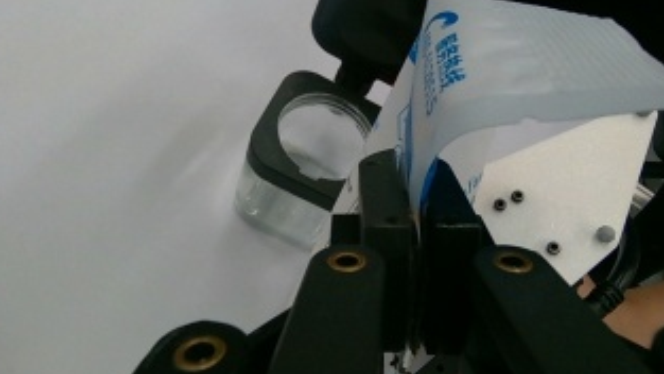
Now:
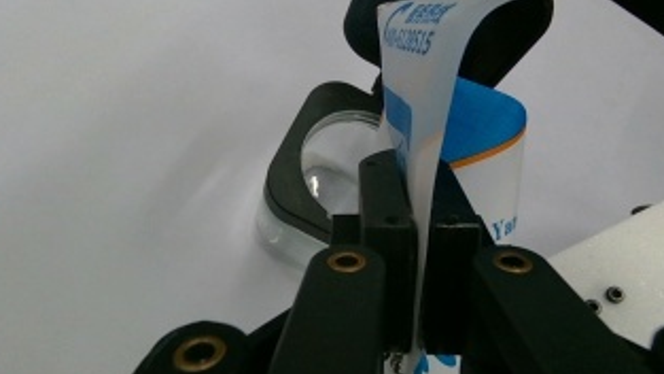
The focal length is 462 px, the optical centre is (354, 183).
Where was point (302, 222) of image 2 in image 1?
[280, 176]
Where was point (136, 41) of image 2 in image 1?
[128, 46]
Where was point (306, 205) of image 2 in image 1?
[283, 162]
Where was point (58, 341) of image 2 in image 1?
[61, 294]
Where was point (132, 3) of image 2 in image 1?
[124, 15]
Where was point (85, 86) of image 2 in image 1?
[83, 82]
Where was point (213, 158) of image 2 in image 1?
[197, 144]
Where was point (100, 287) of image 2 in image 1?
[98, 250]
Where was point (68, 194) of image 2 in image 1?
[69, 171]
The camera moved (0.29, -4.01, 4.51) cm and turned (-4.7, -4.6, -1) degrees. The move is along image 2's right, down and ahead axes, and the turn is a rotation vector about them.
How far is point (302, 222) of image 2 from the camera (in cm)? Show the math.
In image 1: (280, 176)
Lens distortion: small
With the camera's turn undone = (280, 176) rotated by (4.7, 4.6, 1) degrees = (318, 137)
Disparity in y = 137 - 222 = -85 px
Pixels from centre = 137 - 183 = -46 px
Depth = (focal length × move down - pixels from centre × move ahead) / disparity = (462 × (-4.01) - (-46) × 4.51) / (-85) = (-1852.62 - (-207.46)) / (-85) = -1645.16 / (-85) = 19.4 cm
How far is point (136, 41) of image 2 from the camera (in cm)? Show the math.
In image 1: (128, 46)
Lens distortion: small
With the camera's turn undone = (128, 46) rotated by (4.7, 4.6, 1) degrees = (169, 6)
Disparity in y = 6 - 41 = -35 px
Pixels from centre = 6 - 183 = -177 px
Depth = (focal length × move down - pixels from centre × move ahead) / disparity = (462 × (-4.01) - (-177) × 4.51) / (-35) = (-1852.62 - (-798.27)) / (-35) = -1054.35 / (-35) = 30.1 cm
